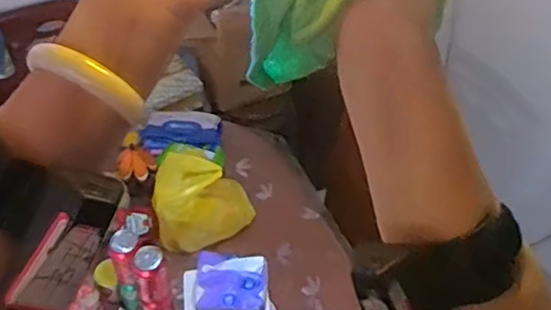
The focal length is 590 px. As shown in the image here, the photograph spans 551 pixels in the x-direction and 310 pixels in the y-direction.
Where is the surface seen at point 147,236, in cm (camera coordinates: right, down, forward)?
(-29.7, 18.5, 138.3)

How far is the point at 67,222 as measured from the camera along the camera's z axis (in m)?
0.254

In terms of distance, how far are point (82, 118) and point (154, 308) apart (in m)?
0.978

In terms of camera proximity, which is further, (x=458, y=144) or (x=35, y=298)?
(x=458, y=144)

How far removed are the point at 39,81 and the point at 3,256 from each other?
85 mm

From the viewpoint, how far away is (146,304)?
1.188m

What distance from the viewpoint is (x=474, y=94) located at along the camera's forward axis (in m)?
2.224

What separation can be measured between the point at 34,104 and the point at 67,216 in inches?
2.59

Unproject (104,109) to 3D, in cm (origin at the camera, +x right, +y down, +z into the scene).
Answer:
(-8.6, -2.3, 29.4)

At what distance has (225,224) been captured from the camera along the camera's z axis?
138.1cm

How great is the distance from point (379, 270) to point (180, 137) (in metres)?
1.340

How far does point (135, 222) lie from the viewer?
135.5cm

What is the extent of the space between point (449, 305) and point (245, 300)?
86.1 centimetres

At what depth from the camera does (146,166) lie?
1451mm

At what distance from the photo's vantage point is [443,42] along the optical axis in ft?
6.546

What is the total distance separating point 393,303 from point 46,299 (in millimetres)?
159

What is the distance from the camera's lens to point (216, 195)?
1.366 metres

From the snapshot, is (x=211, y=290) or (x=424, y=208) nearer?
(x=424, y=208)

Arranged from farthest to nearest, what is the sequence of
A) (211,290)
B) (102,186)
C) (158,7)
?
1. (211,290)
2. (158,7)
3. (102,186)

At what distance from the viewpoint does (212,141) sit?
62.95 inches

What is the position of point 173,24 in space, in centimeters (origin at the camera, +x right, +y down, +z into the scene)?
(-5.2, -6.8, 29.7)

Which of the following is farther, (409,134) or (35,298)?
(409,134)

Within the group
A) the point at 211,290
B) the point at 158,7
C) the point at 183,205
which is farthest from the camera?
the point at 183,205
